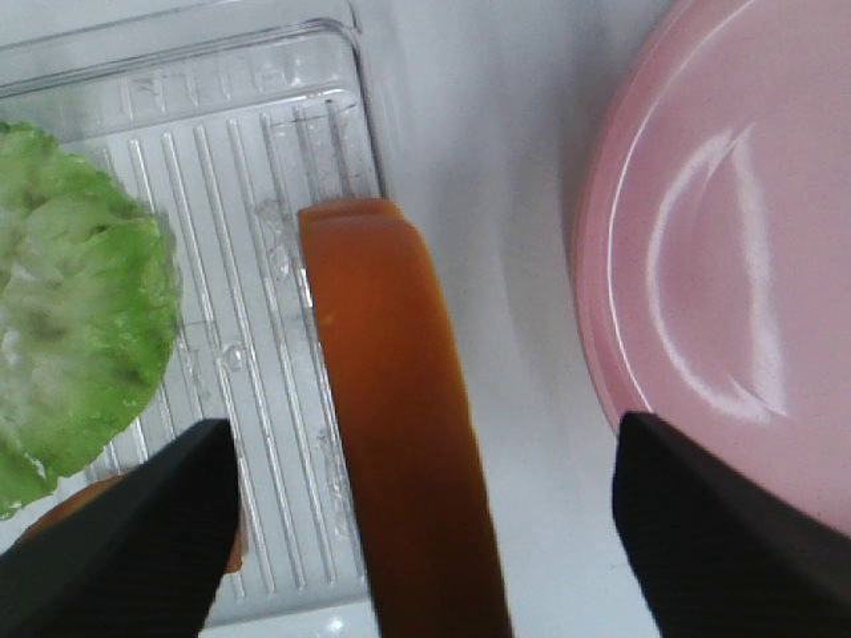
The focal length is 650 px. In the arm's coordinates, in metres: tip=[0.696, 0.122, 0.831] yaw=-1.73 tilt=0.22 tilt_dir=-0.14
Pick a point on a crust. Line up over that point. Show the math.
Crust: at (399, 399)
Going straight down, the gripper lands at: (422, 462)
Gap right in the image: about -0.004 m
Gap up in the image: about 0.022 m
Image right, in the arm's axes = (cos(yaw), sin(yaw)) = (cos(-1.73), sin(-1.73)) = (-0.159, -0.987)
Image up, in the arm's axes = (-sin(yaw), cos(yaw)) = (0.987, -0.159)
Move = gap right * image right + gap up * image up = -0.004 * (-0.159, -0.987) + 0.022 * (0.987, -0.159) = (0.022, 0.000) m
Target = tip + move = (0.696, 0.122) + (0.022, 0.000) = (0.718, 0.122) m
Distance to move = sqrt(0.022^2 + 0.000^2) = 0.022 m
Lined up to begin with (within 0.02 m)? 0.022 >= 0.02, so no
